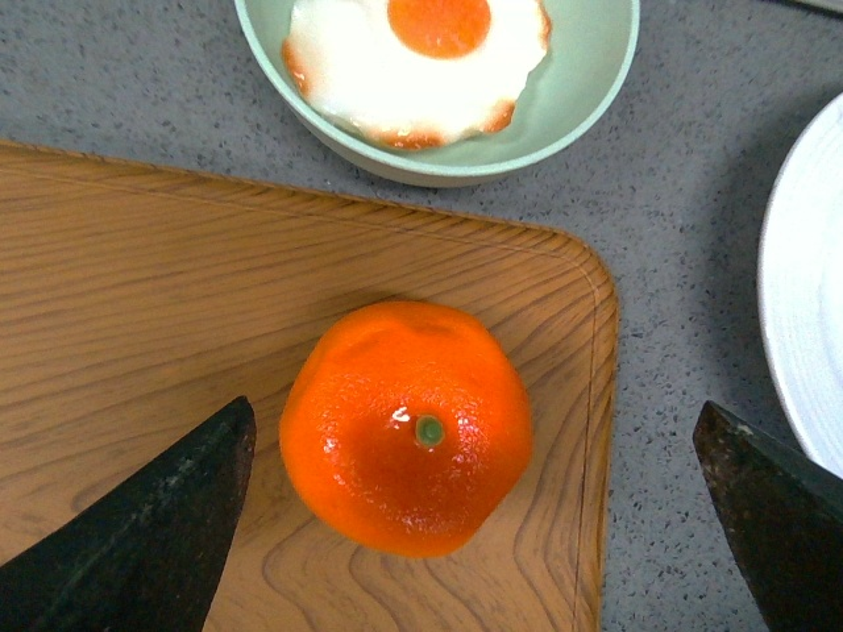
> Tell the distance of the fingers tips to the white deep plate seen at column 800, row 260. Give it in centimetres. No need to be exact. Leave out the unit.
18
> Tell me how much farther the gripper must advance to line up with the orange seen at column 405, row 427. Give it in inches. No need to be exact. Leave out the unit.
1
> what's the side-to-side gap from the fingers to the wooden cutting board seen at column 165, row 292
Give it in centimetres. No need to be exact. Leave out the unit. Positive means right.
-10
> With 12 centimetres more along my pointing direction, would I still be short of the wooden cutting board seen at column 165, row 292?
No.
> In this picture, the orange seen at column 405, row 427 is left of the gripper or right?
left
